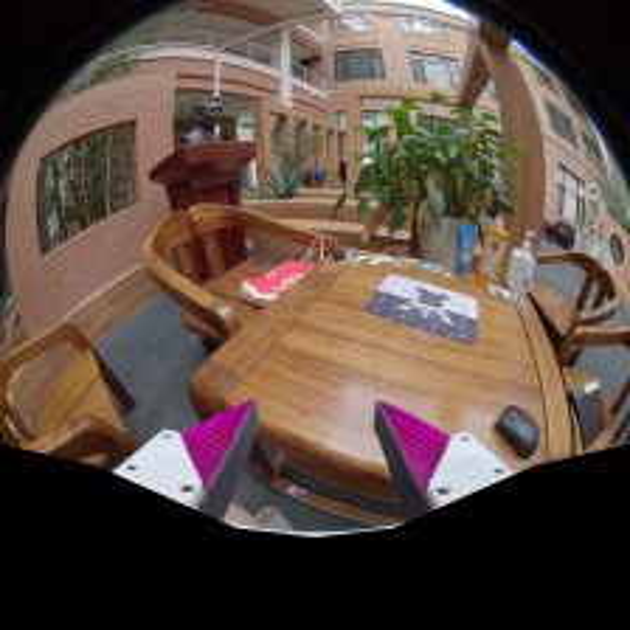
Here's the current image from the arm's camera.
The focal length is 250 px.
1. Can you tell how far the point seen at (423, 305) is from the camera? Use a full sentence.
Seen from the camera, the point seen at (423, 305) lies at a depth of 526 mm.
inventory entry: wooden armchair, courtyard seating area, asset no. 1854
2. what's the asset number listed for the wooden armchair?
the wooden armchair's asset number is 1854.
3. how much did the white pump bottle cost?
can't tell from the photo
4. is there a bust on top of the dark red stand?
yes, a dark bust is sitting on top of it.
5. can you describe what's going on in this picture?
a gripper with two magenta-lined jaws is reaching towards a wooden table with wooden chairs around it. on the table are a computer mouse, a grey and white patterned mat, a few bottles and a leafy plant. behind it are brick walls, windows and a balcony with railings.
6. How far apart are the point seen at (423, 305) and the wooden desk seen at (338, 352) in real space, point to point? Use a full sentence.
distance from the point seen at (423, 305) to the wooden desk seen at (338, 352) is roughly 251 mm
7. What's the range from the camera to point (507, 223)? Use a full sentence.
From the look of it, point (507, 223) is 1259 mm from the camera.
